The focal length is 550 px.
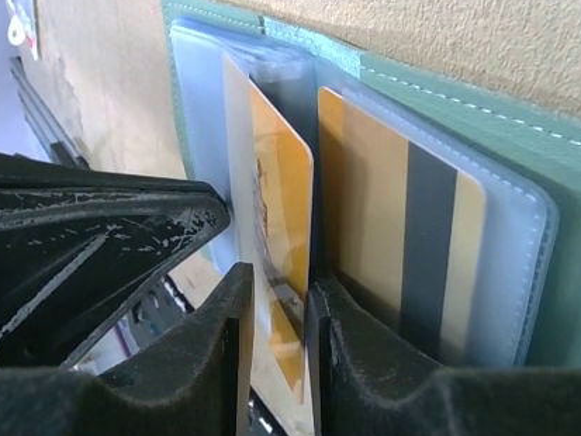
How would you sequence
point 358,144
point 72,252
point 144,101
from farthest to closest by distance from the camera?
point 144,101 → point 72,252 → point 358,144

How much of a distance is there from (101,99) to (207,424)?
0.296 metres

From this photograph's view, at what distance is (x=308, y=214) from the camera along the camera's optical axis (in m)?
0.124

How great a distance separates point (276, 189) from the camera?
0.446 feet

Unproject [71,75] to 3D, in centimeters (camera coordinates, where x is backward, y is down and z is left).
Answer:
(-38.3, -10.0, 15.4)

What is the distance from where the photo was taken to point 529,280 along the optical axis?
0.082 meters

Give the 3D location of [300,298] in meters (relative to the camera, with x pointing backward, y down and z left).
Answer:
(-0.142, 0.021, -0.002)

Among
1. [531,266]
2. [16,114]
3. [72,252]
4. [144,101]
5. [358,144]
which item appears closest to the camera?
[531,266]

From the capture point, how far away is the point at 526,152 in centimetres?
8.0

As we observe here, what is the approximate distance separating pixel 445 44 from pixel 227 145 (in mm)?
80

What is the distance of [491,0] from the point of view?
85 millimetres

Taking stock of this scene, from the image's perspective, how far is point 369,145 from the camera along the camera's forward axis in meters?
0.108

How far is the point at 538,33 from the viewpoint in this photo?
0.264 ft

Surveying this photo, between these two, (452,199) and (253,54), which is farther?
(253,54)

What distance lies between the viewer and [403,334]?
11.7 centimetres

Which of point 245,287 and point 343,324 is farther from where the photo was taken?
point 245,287

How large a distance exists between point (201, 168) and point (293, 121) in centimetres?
6.8

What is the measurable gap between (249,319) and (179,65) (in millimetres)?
88

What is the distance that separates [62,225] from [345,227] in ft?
0.259

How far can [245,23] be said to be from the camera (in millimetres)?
145

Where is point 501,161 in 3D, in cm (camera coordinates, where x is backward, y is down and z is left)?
(-8.5, -0.9, -3.2)

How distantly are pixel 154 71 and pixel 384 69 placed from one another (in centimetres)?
15.5

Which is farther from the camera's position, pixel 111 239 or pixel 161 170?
pixel 161 170
